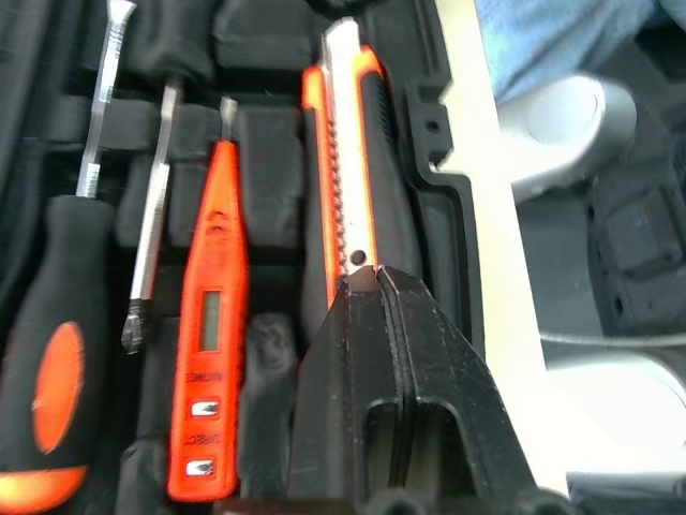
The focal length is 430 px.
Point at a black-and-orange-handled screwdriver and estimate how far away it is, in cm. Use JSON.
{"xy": [204, 442], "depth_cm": 10.7}
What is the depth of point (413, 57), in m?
0.157
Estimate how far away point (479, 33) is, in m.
0.201
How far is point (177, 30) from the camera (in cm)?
14.8
